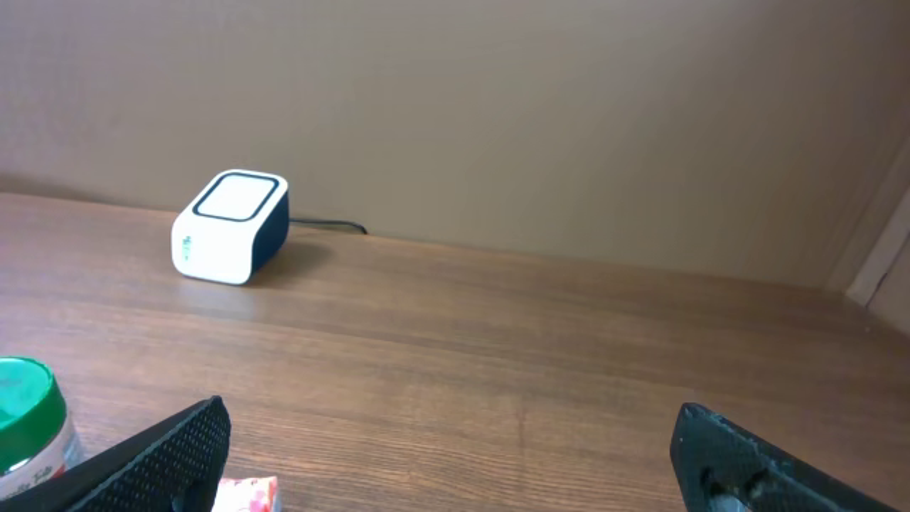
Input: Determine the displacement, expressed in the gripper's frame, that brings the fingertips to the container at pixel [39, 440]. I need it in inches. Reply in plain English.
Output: Move 7.6 in left, 3.8 in down and 3.4 in forward.
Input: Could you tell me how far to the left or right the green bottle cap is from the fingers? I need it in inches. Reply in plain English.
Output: It comes to 7.7 in left.
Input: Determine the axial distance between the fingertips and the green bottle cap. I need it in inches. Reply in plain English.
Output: The green bottle cap is 3.6 in ahead.
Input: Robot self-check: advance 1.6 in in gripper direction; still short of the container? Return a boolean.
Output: True
